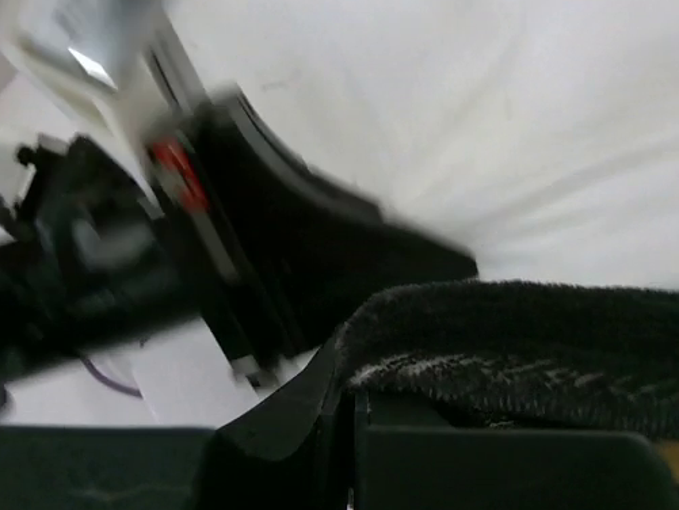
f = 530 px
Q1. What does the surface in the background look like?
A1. It is a white surface that looks like slightly wrinkled cloth.

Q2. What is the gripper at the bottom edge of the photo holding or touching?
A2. A dark, fuzzy piece of fabric

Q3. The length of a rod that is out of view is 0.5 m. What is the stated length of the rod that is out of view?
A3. 0.5 m

Q4. What's the camera depth reading for the spot at <544, 96>?
A4. ~368 mm.

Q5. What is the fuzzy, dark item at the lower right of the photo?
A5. It appears to be a piece of dark, fuzzy fabric.

